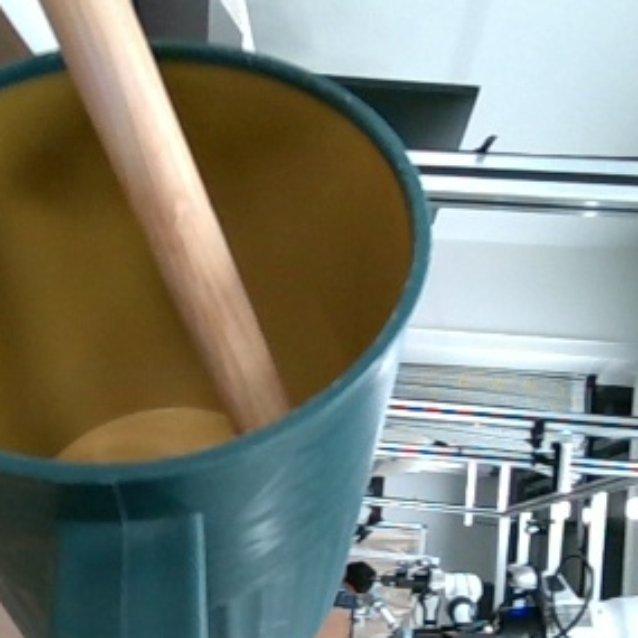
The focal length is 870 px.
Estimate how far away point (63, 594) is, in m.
0.094
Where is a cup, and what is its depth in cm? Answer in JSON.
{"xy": [164, 551], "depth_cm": 9.7}
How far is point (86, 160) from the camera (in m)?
0.144
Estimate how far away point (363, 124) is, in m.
0.123
